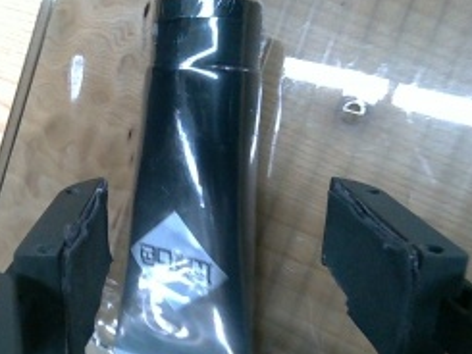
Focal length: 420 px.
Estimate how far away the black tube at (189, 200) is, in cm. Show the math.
Real span ≈ 4.1 cm
Opposite edges: (134, 200), (252, 202)
Apparent span = √((252 - 134)² + (202 - 200)²) = 118 px
Distance from the camera = focal length × real span / apparent span = 420 × 4.1 / 118 = 14.6 cm
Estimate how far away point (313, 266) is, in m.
0.154
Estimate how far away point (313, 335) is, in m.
0.154
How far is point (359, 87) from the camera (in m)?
0.147
